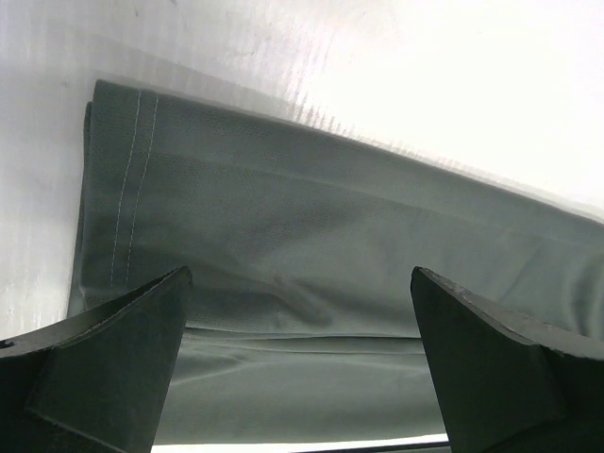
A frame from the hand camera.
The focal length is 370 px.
Operator: Quick one: how much further out is the point at (202, 354) than the point at (68, 185)? Use mm. Format: JSON
Robot: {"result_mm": 64}
Operator: Which of the stitched hem seen at (127, 170) and the point at (310, 235) is at the front, depth-wise? Format: JSON
Robot: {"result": "stitched hem seen at (127, 170)"}
Operator: distance camera the point at (306, 282)
Use mm. Format: JSON
Robot: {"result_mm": 215}
Operator: Please report the distance between the lens and the point at (539, 239). Use mm. Format: JSON
Robot: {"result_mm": 249}
Operator: Tell me the distance from the viewpoint to the point at (285, 155). Use mm. Format: JSON
Robot: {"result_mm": 174}
